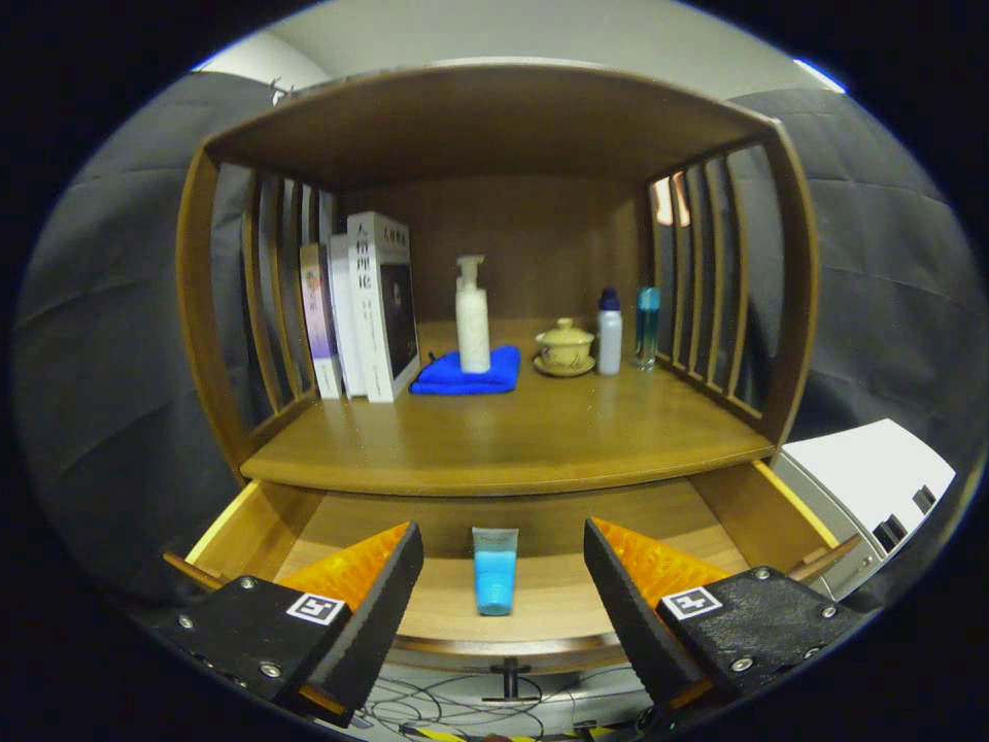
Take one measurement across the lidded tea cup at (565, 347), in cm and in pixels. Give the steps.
Real size ≈ 7.5 cm
Edge pixels: (537, 347), (590, 347)
Size in pixels = 590 - 537 = 53 px
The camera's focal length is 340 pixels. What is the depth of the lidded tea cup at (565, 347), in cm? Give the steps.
Depth = focal length · real size / size in pixels = 340 · 7.5 / 53 = 48.1 cm
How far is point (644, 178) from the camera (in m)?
0.416
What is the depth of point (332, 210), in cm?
44.2
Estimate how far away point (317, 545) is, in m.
0.299
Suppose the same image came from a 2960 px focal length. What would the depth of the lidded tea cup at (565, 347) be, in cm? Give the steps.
Depth = focal length · real size / size in pixels = 2960 · 7.5 / 53 = 418.9 cm
